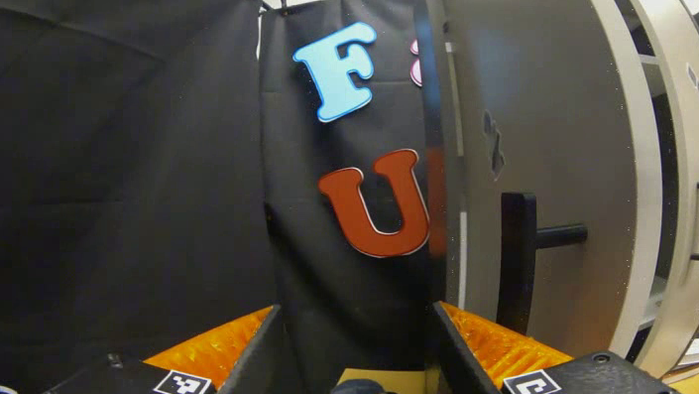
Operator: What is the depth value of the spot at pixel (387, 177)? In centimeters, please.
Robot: approx. 92.7 centimeters
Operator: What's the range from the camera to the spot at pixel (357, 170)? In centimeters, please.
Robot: approx. 94.9 centimeters
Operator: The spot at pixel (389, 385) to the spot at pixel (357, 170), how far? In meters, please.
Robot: approx. 0.779 meters
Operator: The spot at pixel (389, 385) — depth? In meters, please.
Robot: approx. 0.837 meters
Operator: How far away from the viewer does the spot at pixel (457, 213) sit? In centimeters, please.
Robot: approx. 32.4 centimeters
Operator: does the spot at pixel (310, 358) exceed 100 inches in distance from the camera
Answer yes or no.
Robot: no
